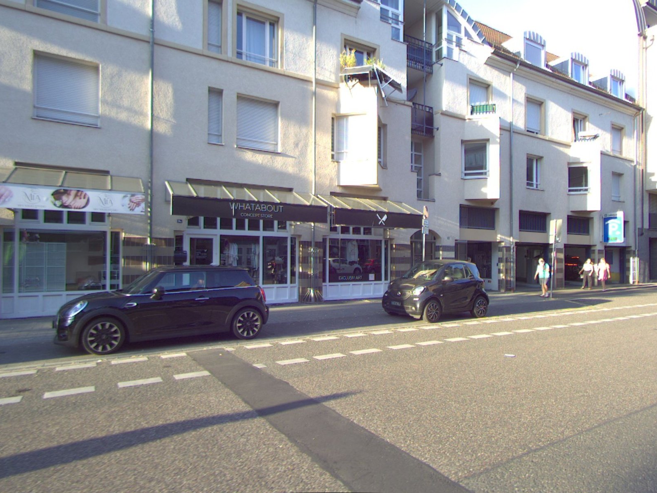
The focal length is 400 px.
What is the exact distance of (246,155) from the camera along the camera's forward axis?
42.3 feet

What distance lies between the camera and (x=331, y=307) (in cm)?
1217

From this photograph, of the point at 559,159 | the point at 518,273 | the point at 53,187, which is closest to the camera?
the point at 53,187

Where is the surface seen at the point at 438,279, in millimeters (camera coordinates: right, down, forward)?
(2867, 829, 10442)

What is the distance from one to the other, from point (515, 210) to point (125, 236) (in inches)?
662

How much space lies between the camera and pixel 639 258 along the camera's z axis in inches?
1004

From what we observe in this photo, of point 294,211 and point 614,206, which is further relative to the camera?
point 614,206

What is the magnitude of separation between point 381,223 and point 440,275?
12.5 ft

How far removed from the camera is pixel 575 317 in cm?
1053

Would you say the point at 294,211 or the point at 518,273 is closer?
the point at 294,211

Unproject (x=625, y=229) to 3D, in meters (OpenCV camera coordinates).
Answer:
(18.37, -1.02, 24.64)

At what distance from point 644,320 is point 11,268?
15.7 meters

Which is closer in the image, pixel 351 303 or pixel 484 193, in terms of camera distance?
pixel 351 303

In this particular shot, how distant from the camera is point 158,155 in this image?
11.6 m

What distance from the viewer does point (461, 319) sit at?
10.2m

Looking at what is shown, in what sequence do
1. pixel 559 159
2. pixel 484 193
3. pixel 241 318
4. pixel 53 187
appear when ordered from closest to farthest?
pixel 241 318 → pixel 53 187 → pixel 484 193 → pixel 559 159

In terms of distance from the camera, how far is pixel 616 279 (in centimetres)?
2530

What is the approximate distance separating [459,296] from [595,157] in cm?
1610

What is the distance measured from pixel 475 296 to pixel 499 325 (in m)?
1.91

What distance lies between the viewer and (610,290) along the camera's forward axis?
19.2 m

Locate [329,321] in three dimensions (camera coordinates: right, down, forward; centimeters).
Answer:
(4, 178, 1004)

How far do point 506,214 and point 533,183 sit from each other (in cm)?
318

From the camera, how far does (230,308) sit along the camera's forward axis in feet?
26.0
